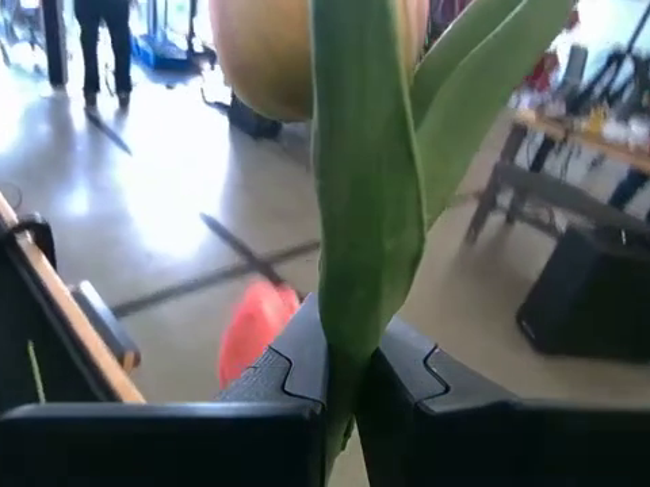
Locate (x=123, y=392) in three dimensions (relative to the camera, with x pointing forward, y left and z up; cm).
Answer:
(45.4, 21.3, -15.8)

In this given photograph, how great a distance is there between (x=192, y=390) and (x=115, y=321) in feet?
1.350

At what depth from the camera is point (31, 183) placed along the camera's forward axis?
2.339 m

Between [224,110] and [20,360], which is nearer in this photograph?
[20,360]

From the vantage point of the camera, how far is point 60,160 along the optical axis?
263.1 cm

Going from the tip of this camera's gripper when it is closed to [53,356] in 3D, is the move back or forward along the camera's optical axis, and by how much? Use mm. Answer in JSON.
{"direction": "forward", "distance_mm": 377}

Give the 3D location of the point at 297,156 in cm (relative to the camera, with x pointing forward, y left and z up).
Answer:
(345.0, 22.2, 68.6)

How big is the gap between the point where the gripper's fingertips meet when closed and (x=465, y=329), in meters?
2.096

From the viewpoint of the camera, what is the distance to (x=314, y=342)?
7.6 cm

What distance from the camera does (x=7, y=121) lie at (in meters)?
2.952

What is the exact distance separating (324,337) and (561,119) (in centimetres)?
265.6

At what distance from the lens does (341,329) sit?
0.083m

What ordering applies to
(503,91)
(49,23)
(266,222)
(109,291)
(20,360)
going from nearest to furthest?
(503,91), (20,360), (109,291), (266,222), (49,23)

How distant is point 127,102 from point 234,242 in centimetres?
231.4

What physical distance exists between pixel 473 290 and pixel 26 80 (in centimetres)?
400.7

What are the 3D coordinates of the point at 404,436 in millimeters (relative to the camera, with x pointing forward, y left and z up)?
(64, -11, -28)

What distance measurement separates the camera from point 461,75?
0.077 m

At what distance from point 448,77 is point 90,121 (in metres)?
3.766

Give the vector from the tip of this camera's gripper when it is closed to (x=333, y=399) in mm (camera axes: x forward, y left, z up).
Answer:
(-25, 3, -12)

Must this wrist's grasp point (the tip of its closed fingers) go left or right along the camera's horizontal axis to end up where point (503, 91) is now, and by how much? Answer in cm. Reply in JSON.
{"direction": "right", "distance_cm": 2.7}

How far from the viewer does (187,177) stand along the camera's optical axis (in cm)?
276.8

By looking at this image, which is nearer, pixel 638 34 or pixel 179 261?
pixel 179 261

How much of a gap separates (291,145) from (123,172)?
1.416m

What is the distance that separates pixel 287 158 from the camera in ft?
11.020

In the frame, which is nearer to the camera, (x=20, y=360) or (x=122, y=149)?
(x=20, y=360)

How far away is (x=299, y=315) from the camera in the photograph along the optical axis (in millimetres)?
88

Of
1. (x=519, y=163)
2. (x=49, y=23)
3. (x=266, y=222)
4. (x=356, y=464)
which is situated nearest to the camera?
(x=356, y=464)
